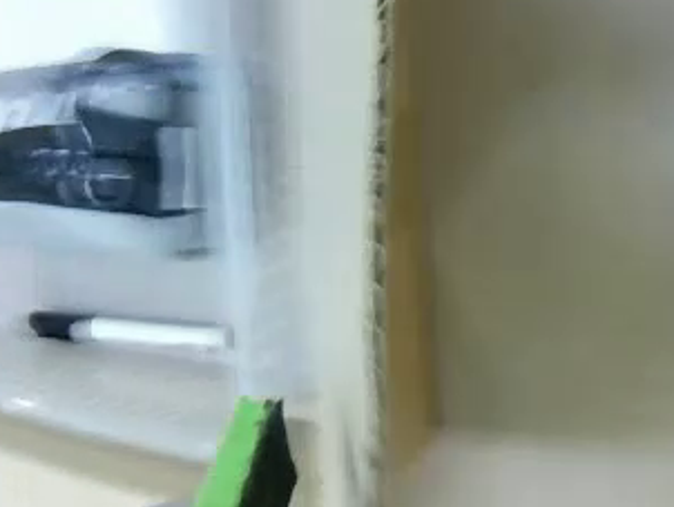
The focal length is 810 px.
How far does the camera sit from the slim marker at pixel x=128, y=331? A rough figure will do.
Roughly 0.42 m.
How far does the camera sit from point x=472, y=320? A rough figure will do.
Roughly 0.33 m.
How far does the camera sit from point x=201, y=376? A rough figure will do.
Roughly 0.40 m.
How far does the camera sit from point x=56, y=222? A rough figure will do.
Roughly 0.30 m.
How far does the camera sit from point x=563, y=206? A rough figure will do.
Roughly 0.31 m.
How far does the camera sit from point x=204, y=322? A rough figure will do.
Roughly 0.40 m.
